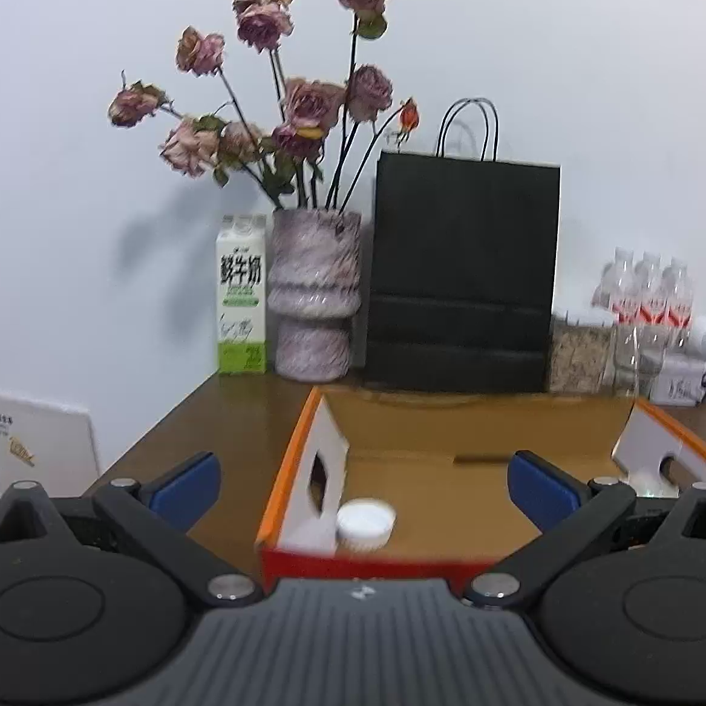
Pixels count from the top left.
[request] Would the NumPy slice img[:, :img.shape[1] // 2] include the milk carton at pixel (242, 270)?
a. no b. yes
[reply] b
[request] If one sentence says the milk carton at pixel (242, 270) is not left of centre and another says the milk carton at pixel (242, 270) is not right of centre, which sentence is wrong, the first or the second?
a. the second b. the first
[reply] b
